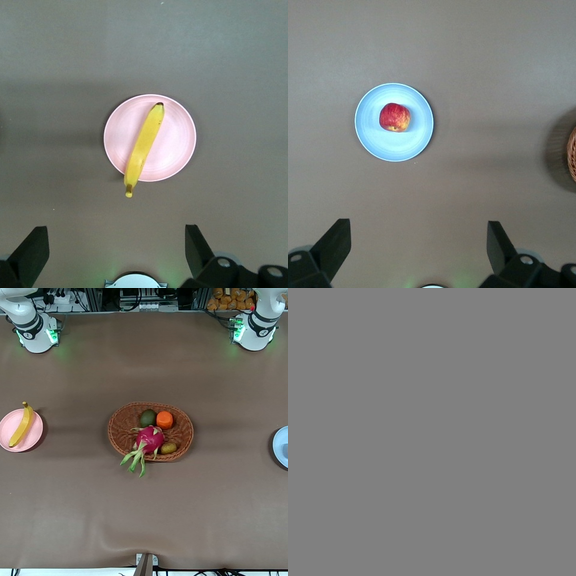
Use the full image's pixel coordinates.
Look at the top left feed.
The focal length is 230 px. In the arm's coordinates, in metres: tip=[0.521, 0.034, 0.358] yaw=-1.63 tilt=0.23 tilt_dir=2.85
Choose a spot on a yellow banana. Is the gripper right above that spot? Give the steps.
Yellow banana: pixel (142, 147)
Where the gripper would land: (133, 117)
Gap right in the image ≈ 0.018 m
Gap up in the image ≈ -0.060 m
Image right, in the arm's axes = (cos(yaw), sin(yaw)) = (cos(-1.63), sin(-1.63)) = (-0.059, -0.998)
Image up, in the arm's axes = (-sin(yaw), cos(yaw)) = (0.998, -0.059)
Move = gap right × image right + gap up × image up = 0.018 × (-0.059, -0.998) + (-0.060) × (0.998, -0.059) = (-0.061, -0.014) m
New position = tip + move = (0.521, 0.034) + (-0.061, -0.014) = (0.460, 0.020) m
Distance to move = √((-0.061)² + (-0.014)²) = 0.063 m
Lined up (within 0.02 m)? 0.063 ≥ 0.02, so no
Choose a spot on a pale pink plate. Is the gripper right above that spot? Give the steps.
Pale pink plate: pixel (176, 137)
Where the gripper would land: (133, 117)
Gap right in the image ≈ 0.092 m
Gap up in the image ≈ -0.047 m
Image right, in the arm's axes = (cos(yaw), sin(yaw)) = (cos(-1.63), sin(-1.63)) = (-0.059, -0.998)
Image up, in the arm's axes = (-sin(yaw), cos(yaw)) = (0.998, -0.059)
Move = gap right × image right + gap up × image up = 0.092 × (-0.059, -0.998) + (-0.047) × (0.998, -0.059) = (-0.052, -0.089) m
New position = tip + move = (0.521, 0.034) + (-0.052, -0.089) = (0.469, -0.055) m
Distance to move = √((-0.052)² + (-0.089)²) = 0.103 m
Lined up (within 0.02 m)? 0.103 ≥ 0.02, so no
